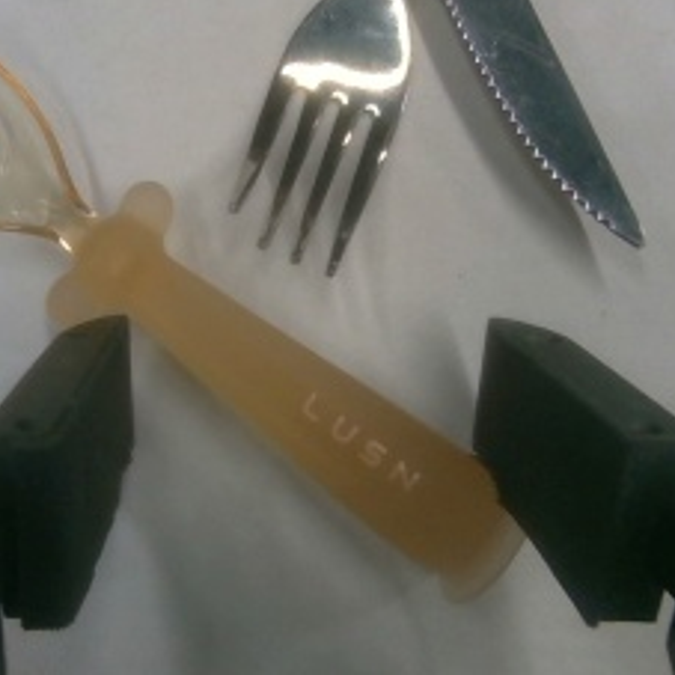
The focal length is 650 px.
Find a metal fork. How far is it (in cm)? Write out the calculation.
Position in the image: (349, 49)
Edges: (272, 86), (393, 127)
Size in pixels = √((393 - 272)² + (127 - 86)²) = 128 px
Physical size ≈ 2.4 cm
Depth = focal length × physical size / size in pixels = 650 × 2.4 / 128 = 12.2 cm
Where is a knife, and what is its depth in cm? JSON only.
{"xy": [495, 19], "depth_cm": 11.8}
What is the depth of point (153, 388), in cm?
11.0
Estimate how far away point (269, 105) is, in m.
0.12
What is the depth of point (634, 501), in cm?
6.3
